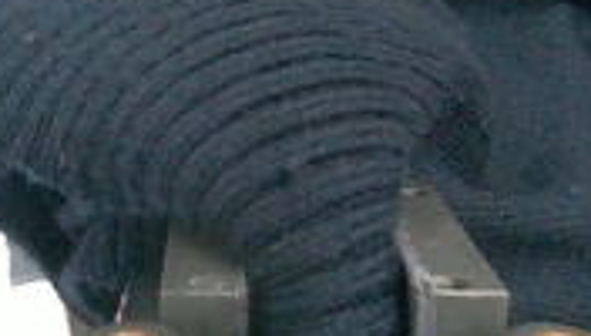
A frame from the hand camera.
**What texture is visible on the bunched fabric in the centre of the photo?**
The fabric has a ribbed texture with raised parallel ridges.

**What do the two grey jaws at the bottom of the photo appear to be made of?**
The jaws appear to be made of metal.

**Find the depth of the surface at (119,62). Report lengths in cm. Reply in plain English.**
Approximately 9.1 cm.

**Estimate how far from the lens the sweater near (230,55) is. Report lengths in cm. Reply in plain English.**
That's 9.1 cm.

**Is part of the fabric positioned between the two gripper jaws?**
Yes, part of the fabric is positioned between the two jaws.

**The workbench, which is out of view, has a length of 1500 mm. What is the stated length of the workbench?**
1500 mm

